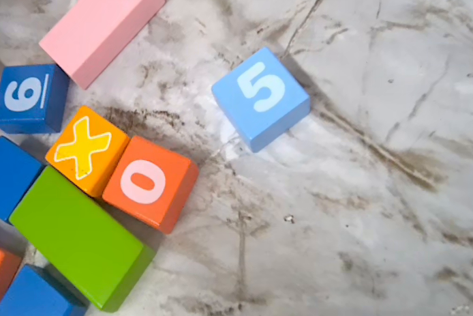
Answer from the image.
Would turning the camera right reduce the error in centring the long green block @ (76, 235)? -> No
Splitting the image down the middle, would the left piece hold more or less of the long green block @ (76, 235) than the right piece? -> More
